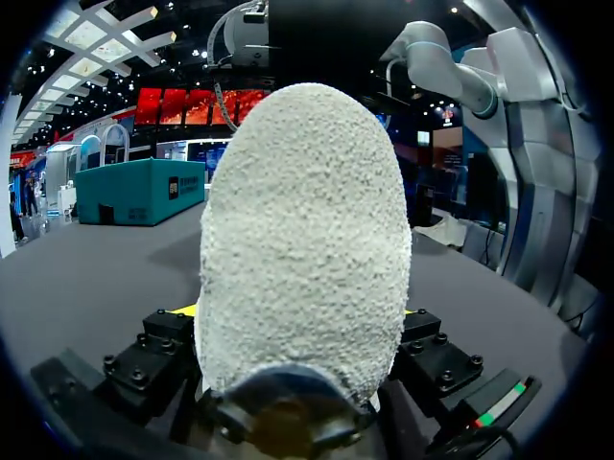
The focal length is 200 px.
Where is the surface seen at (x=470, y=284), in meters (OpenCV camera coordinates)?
(0.227, 0.073, 0.193)

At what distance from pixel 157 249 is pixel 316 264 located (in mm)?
290

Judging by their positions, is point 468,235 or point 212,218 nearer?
point 212,218

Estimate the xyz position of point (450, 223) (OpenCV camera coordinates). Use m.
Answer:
(1.529, -0.058, 1.660)

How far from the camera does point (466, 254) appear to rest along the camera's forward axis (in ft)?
2.846

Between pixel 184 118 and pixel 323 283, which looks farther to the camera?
pixel 184 118

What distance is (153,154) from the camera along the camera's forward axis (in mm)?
4346

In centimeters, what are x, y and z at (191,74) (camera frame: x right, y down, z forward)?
(-311.1, -443.7, 388.5)

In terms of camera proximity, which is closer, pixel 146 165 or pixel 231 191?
pixel 231 191

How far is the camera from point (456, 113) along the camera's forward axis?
3.087 meters

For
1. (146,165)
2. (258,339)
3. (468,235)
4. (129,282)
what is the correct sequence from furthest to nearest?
(468,235), (146,165), (129,282), (258,339)

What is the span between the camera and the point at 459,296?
0.169 meters

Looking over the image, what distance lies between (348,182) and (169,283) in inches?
7.93

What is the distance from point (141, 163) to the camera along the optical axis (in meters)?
0.302

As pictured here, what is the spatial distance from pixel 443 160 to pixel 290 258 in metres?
5.300

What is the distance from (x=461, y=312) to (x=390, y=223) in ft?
0.590

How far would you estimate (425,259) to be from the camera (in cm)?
27.8

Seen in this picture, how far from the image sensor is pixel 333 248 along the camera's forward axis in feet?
0.168

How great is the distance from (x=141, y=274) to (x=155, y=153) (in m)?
6.137

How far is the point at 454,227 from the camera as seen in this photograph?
5.226 feet

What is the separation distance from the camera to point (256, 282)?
0.050 metres

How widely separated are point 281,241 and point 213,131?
19.192 feet

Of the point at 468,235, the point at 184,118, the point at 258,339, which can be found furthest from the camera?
the point at 184,118
